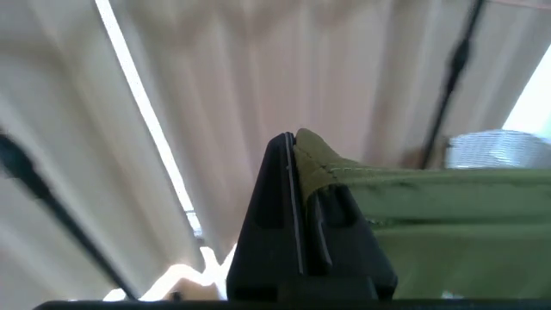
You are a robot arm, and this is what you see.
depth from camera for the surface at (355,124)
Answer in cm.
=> approximately 86.0 cm
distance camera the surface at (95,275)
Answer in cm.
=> approximately 89.7 cm
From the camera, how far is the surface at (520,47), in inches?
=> approximately 36.8 in
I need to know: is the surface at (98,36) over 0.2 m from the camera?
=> yes
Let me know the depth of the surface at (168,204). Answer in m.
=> approximately 0.790 m
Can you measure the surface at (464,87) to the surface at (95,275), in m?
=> approximately 1.384 m
